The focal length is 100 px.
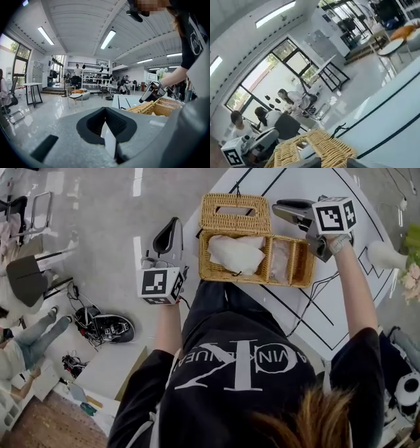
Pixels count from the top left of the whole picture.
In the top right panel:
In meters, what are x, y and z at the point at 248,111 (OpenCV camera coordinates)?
(-2.580, 0.917, 3.519)

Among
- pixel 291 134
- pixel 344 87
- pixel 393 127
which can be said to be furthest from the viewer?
pixel 344 87

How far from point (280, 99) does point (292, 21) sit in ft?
10.588

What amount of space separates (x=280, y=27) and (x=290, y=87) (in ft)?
7.804

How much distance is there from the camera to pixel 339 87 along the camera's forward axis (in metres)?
2.723

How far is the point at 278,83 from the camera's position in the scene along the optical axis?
13.254ft

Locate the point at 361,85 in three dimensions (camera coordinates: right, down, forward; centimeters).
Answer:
(99.8, -0.9, 204.2)

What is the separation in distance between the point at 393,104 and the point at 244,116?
450.6 centimetres

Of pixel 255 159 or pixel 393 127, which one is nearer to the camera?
pixel 393 127

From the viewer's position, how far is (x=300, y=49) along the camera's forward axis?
176.38 inches

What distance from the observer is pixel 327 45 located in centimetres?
412.9

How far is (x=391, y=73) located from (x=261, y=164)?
2.039 meters

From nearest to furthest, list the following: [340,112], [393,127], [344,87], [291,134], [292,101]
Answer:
1. [393,127]
2. [291,134]
3. [340,112]
4. [292,101]
5. [344,87]

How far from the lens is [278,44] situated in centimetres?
423.0

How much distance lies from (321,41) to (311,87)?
1.865 meters

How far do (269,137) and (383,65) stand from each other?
5.988 feet

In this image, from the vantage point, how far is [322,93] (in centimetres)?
370.4

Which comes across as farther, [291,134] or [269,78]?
[269,78]

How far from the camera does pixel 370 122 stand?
0.169 m

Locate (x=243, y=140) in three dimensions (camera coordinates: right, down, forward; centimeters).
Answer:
(-24.6, 17.0, 27.2)

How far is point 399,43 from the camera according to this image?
1.091 meters

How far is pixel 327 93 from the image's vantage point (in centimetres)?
331.3

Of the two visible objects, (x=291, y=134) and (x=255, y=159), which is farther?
(x=291, y=134)
